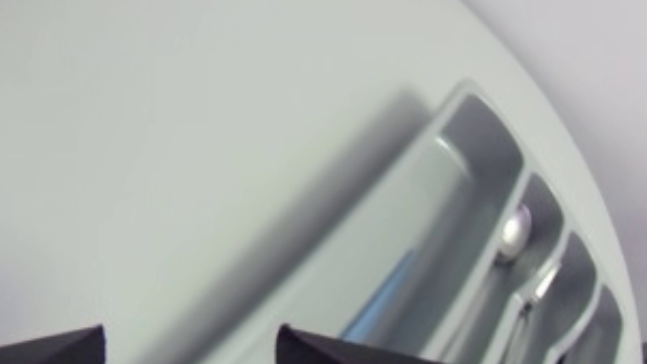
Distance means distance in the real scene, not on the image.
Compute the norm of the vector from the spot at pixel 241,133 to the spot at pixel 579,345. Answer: About 37.8 cm.
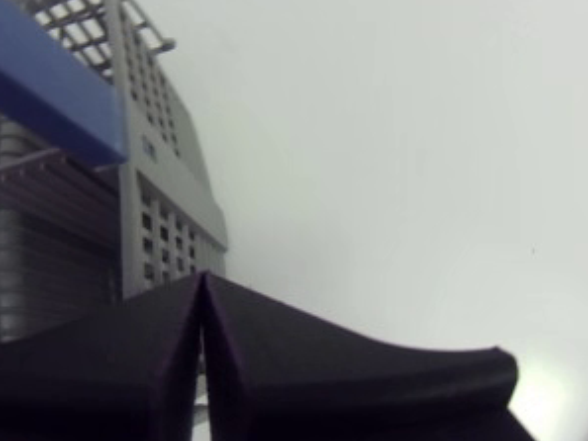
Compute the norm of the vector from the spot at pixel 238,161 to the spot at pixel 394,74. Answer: About 9.7 cm.
